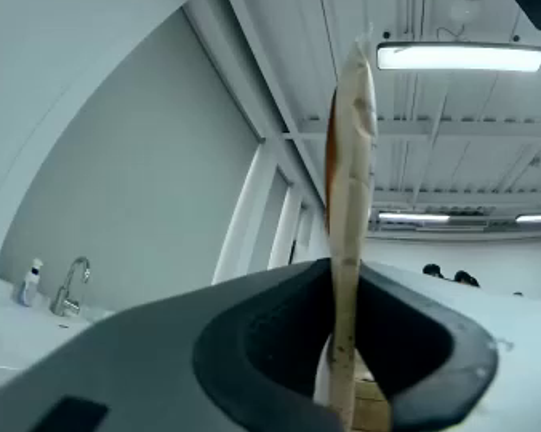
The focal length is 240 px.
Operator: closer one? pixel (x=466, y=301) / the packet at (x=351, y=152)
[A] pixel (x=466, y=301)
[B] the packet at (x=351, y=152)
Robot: A
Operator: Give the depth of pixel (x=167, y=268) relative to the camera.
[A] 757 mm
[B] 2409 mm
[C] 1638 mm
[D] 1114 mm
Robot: C
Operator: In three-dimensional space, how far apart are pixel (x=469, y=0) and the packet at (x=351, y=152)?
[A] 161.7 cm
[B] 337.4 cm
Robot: A
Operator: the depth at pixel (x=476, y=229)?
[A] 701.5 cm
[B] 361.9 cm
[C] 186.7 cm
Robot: B
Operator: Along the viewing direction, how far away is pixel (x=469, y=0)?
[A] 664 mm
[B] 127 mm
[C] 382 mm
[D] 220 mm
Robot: A
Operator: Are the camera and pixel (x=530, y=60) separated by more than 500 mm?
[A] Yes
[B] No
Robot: A
